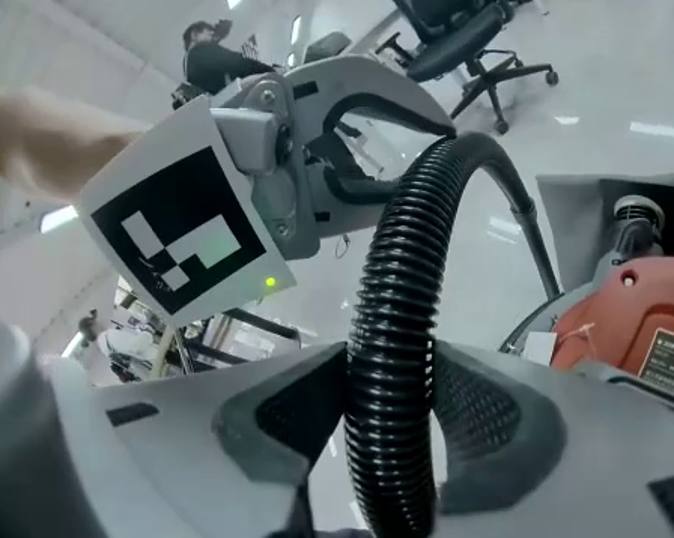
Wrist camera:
Question: What's the depth of the black ribbed plastic vacuum hose near (393, 325) in this frame?
Answer: 78 mm.

Question: camera to point (422, 27) distance pls
Answer: 774 mm.

Question: Point (595, 205) and point (438, 74): which is further from the camera?
Answer: Point (438, 74).

Question: Give the depth of point (572, 188) relative to the camera.
Answer: 171 mm.

